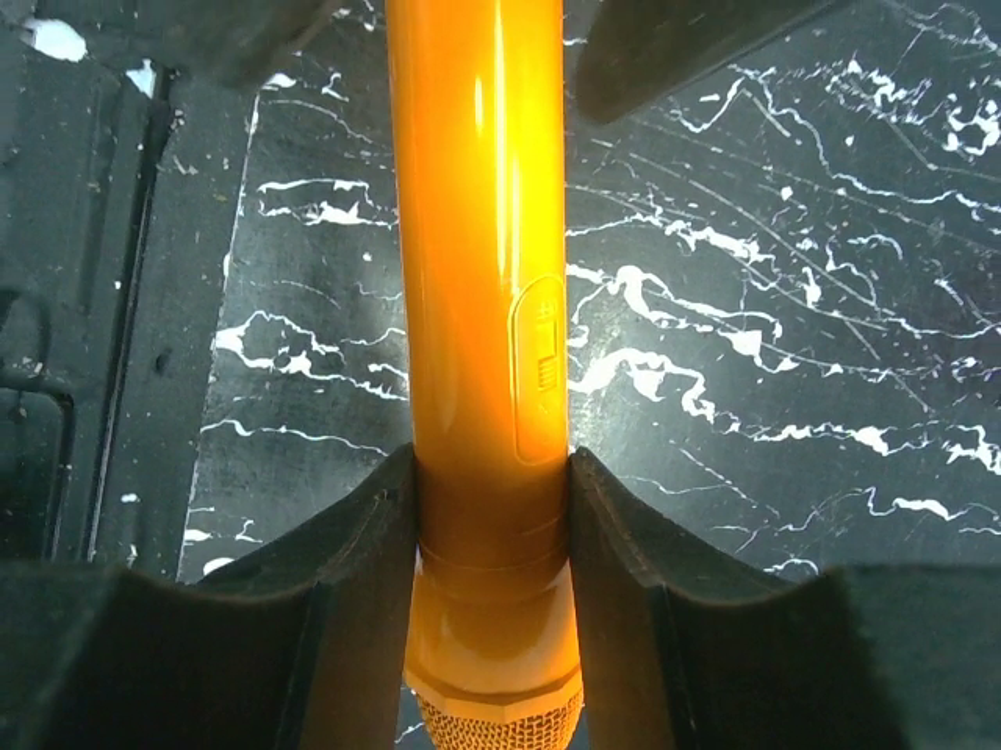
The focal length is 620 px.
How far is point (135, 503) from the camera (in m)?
0.25
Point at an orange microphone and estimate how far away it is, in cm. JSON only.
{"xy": [491, 672], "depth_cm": 12.8}
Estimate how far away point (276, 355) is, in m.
0.26
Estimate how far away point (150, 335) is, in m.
0.24
